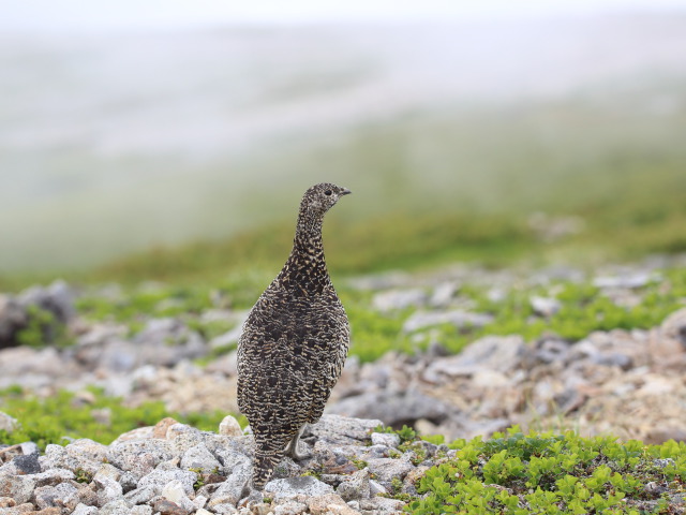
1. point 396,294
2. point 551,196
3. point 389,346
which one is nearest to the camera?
point 389,346

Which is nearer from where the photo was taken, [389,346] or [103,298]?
[389,346]

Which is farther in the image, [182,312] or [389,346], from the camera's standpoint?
[182,312]

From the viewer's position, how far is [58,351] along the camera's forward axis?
59.5 ft

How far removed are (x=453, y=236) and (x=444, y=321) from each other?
30133 mm

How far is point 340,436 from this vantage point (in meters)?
8.95

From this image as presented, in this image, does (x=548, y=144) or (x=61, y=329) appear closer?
(x=61, y=329)

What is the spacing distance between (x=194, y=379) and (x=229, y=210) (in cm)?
4791

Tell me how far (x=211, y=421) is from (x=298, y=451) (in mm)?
4417

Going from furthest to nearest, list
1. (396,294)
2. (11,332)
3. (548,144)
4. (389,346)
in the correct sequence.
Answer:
(548,144)
(396,294)
(11,332)
(389,346)

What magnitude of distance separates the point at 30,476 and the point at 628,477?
5804 mm

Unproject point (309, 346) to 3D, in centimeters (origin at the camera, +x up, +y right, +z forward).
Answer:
(-93, -36, 794)

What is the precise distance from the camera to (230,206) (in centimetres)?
6303

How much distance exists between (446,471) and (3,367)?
1272cm

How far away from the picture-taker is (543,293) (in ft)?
60.1

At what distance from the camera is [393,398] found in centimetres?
1206

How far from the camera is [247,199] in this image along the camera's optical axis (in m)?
64.8

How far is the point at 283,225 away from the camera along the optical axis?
5466 centimetres

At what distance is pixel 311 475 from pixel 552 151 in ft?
230

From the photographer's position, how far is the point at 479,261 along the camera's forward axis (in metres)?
39.0

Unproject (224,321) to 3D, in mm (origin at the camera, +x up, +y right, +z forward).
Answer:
(-1571, -2917, 18594)

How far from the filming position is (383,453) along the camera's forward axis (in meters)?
8.39

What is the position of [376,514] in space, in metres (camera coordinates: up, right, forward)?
(-2.38, 0.31, 6.99)
